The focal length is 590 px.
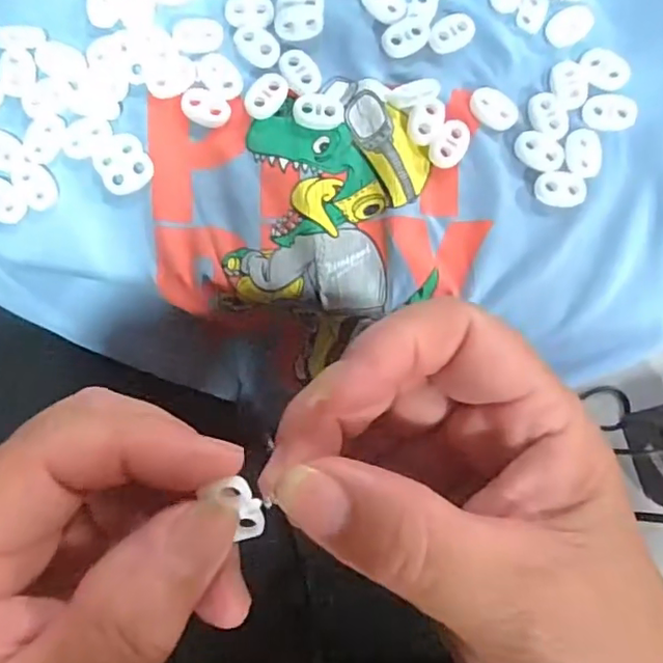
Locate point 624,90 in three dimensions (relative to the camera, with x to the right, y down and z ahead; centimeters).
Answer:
(13.5, -11.1, 27.4)

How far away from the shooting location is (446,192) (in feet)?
0.866

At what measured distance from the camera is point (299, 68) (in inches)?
10.19

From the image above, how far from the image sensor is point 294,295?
0.256 metres

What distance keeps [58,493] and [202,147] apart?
0.579 feet

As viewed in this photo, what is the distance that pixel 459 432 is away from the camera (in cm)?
15.3

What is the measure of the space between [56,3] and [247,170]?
0.118m

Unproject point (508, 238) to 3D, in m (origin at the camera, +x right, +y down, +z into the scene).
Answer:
(0.078, -0.042, 0.263)

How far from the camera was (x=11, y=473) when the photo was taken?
119 millimetres

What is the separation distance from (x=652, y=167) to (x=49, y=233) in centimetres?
26.9

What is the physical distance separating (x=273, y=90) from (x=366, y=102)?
0.139 feet

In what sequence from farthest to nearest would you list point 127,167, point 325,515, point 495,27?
1. point 495,27
2. point 127,167
3. point 325,515

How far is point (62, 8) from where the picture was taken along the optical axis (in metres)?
0.254

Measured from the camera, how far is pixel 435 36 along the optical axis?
0.874 feet

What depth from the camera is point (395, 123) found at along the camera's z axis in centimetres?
26.3

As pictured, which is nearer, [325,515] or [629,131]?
[325,515]

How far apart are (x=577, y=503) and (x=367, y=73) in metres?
0.205

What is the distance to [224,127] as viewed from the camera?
257 millimetres

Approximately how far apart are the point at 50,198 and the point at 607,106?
25.3 cm

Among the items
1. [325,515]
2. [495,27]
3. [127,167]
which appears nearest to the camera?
[325,515]

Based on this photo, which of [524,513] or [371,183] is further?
[371,183]

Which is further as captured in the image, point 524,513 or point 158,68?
point 158,68

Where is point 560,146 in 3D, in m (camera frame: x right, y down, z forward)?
(0.103, -0.084, 0.267)
